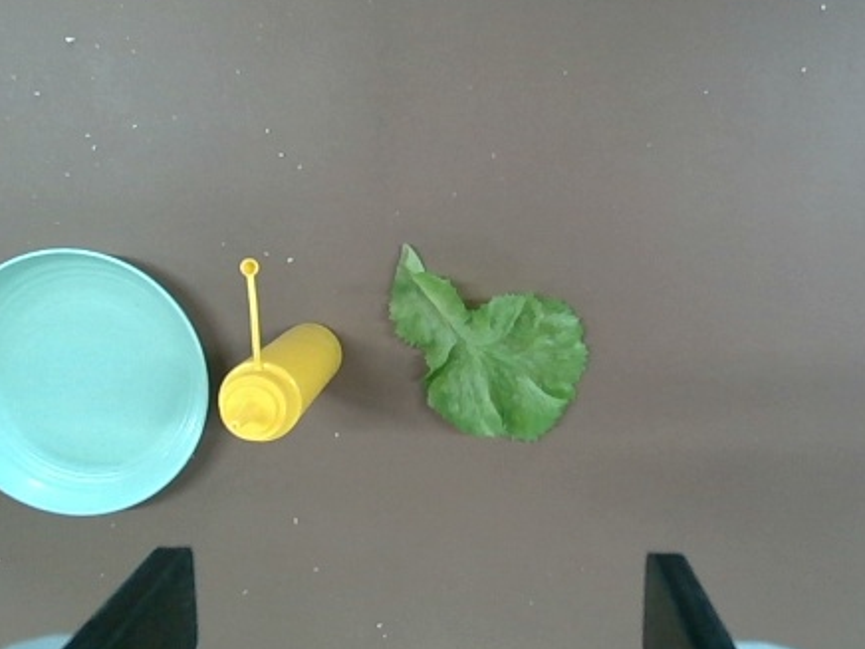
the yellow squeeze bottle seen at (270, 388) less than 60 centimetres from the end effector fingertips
yes
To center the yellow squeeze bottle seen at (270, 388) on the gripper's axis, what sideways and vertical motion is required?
10.2 centimetres to the left, 2.5 centimetres down
